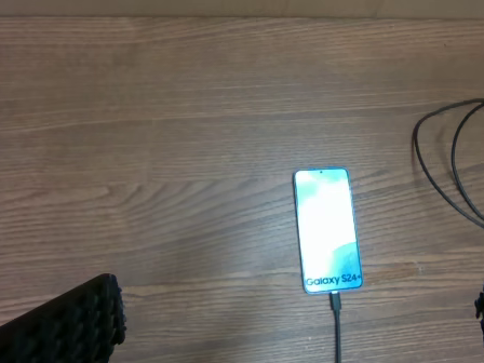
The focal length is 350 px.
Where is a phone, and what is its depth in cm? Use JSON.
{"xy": [327, 238], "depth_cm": 45.2}
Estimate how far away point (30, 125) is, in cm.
44.4
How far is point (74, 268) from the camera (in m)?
0.406
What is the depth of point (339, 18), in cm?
56.1
